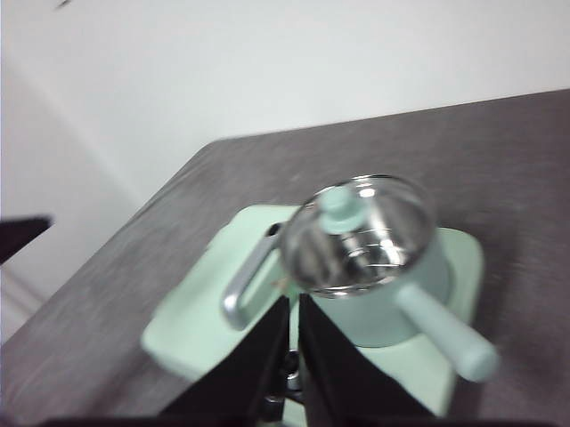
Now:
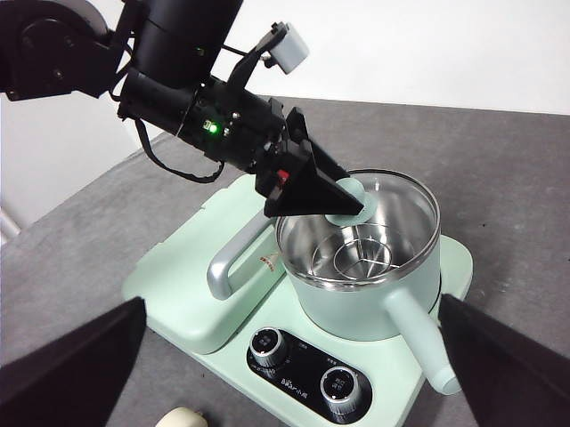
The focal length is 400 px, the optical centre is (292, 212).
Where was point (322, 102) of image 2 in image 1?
[308, 128]
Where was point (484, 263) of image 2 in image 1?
[492, 248]
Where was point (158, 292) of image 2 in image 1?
[178, 336]
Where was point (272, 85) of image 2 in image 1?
[257, 122]
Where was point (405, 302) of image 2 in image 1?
[418, 296]
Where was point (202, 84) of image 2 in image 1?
moved
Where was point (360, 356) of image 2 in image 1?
[387, 362]
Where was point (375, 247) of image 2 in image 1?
[379, 251]
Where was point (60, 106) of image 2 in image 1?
[61, 181]
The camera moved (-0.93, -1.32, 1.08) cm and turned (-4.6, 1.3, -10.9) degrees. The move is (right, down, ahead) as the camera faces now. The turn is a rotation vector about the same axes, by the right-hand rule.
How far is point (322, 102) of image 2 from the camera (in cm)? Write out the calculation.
Match in image 1: (308, 128)
Lens distortion: small
With the camera's turn undone = (308, 128) rotated by (4.6, -1.3, 10.9) degrees = (318, 98)
Shift in x = 318 − 322 = -4 px, too small to triangulate
Depth ≈ 92.4 cm
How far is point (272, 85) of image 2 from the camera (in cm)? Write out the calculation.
Match in image 1: (257, 122)
Lens distortion: small
With the camera's turn undone = (257, 122) rotated by (4.6, -1.3, 10.9) degrees = (268, 82)
Shift in x = 268 − 272 = -4 px, too small to triangulate
Depth ≈ 101.2 cm
